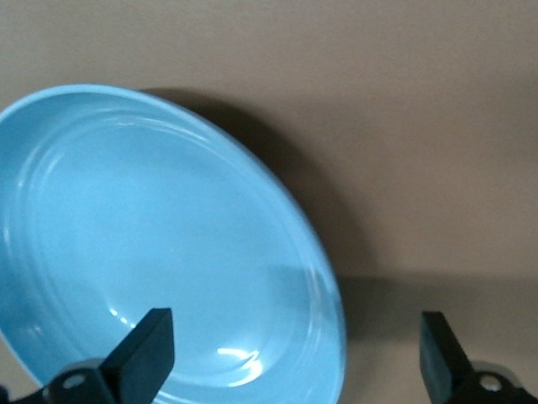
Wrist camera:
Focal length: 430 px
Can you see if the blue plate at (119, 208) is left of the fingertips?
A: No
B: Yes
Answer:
B
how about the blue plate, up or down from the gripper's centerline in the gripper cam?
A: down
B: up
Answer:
B
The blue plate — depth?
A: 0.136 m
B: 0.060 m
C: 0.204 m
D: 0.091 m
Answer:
C
